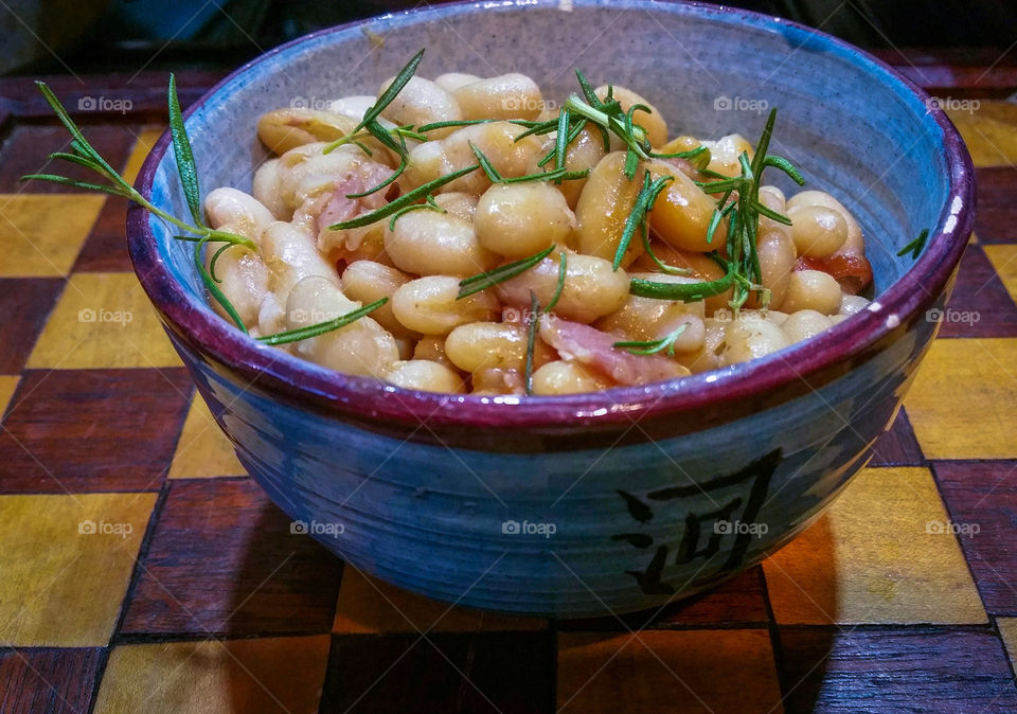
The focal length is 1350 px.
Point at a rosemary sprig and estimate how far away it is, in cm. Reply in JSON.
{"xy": [193, 204], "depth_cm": 26.0}
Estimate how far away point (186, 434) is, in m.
0.31
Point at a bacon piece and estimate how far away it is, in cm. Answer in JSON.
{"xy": [606, 354], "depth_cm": 22.3}
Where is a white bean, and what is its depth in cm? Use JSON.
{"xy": [440, 305], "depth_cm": 23.4}
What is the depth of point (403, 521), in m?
0.22
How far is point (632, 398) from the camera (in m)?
0.20
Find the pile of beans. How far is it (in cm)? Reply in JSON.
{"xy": [501, 238], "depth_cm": 23.2}
